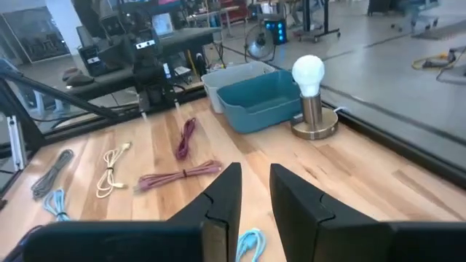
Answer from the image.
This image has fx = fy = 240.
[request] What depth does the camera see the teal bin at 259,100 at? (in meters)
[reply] The teal bin at 259,100 sits about 0.643 m away.
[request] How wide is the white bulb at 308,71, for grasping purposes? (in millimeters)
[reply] Maybe 54 mm.
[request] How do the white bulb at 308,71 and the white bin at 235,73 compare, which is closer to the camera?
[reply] The white bulb, I think.
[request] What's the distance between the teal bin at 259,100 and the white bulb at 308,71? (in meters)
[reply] ~0.225 m
